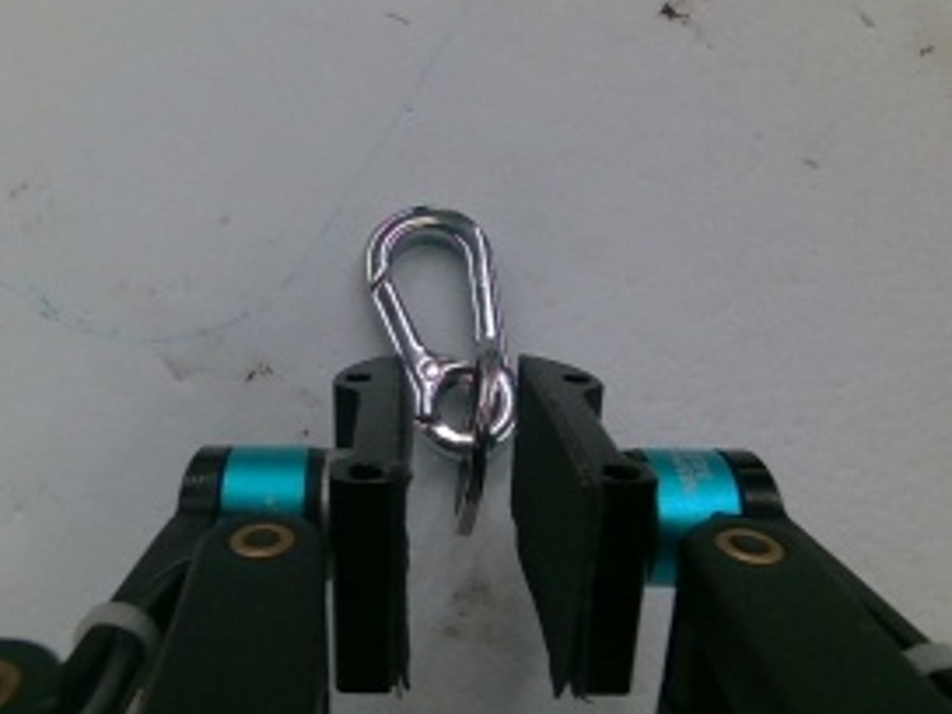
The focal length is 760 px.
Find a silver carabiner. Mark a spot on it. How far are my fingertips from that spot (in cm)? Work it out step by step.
Where the fingertips would meet: at (453, 435), depth ≈ 11.4 cm
Silver carabiner: at (421, 225), depth ≈ 14.4 cm
Ahead = object depth − fingertip depth = 14.4 − 11.4 = 3.0 cm
Right of the fingertips ≈ -0.3 cm
Down from the fingertips ≈ -3.8 cm
Straight-line distance = √(ahead² + right² + down²) = √(3.0² + (-0.3)² + (-3.8)²) = 4.9 cm
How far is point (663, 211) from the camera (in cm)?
14.4
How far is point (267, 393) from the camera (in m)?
0.137
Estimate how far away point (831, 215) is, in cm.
14.2
